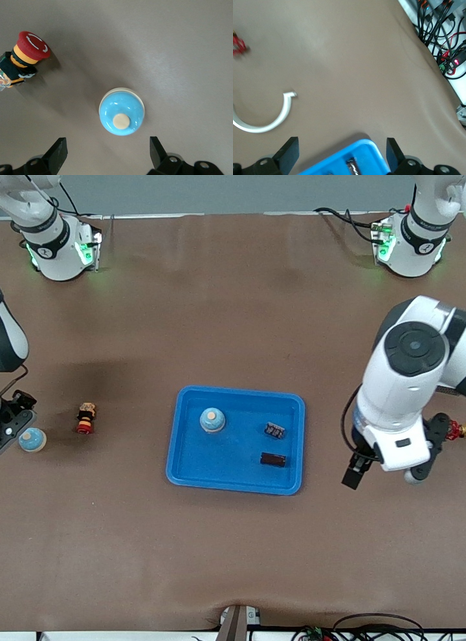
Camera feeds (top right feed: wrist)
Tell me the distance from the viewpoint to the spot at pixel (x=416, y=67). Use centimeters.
The depth is 44.3 cm.

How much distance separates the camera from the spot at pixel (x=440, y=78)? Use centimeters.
44.7 cm, roughly.

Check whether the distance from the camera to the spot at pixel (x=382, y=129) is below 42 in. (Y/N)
Y.

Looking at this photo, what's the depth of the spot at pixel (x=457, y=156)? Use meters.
Its depth is about 0.443 m.

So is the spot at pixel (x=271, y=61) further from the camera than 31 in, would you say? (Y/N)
N.

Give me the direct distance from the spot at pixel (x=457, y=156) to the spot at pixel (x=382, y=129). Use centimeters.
Estimated: 24.8 cm.

